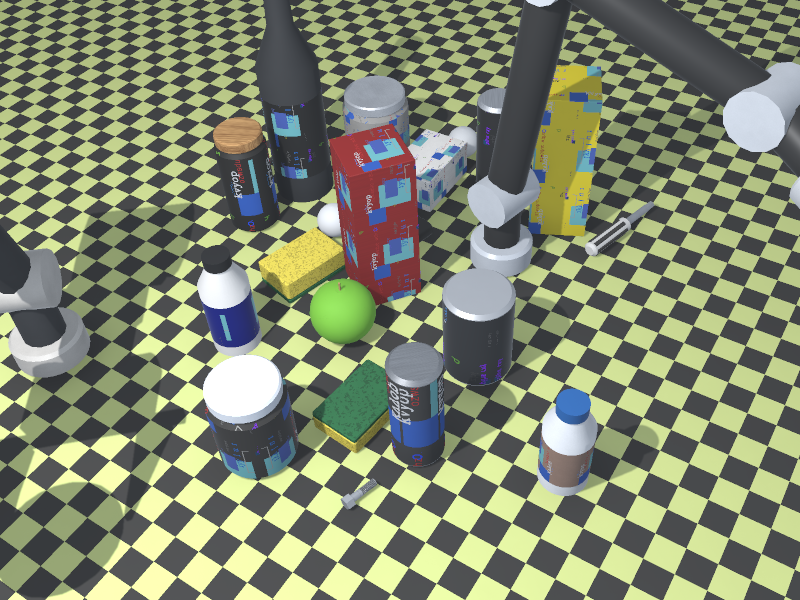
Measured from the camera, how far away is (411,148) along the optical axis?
1.153 m

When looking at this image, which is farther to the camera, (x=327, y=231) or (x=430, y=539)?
(x=327, y=231)

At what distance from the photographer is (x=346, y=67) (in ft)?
4.565

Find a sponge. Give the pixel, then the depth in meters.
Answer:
[302, 265], 1.030 meters

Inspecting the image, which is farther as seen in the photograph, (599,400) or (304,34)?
(304,34)

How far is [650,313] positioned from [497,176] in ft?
0.776

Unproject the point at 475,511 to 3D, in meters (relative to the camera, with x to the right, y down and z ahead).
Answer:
(0.072, 0.201, 0.831)

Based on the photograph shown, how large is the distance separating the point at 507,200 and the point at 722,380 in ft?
0.978

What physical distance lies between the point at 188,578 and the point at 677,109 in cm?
92.5

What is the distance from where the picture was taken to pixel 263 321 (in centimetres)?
101.6

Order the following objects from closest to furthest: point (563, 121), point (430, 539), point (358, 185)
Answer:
point (430, 539) < point (358, 185) < point (563, 121)

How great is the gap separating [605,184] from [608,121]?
0.145m

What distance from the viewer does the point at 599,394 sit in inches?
36.20

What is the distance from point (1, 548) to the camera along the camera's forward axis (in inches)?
32.58

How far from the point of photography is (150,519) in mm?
842

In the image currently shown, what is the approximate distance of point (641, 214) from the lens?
1097mm

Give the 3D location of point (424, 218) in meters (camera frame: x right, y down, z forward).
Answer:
(0.032, -0.105, 1.128)

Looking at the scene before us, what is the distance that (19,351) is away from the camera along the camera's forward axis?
37.55 inches

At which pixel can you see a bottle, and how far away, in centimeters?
(567,444), 78.0 centimeters
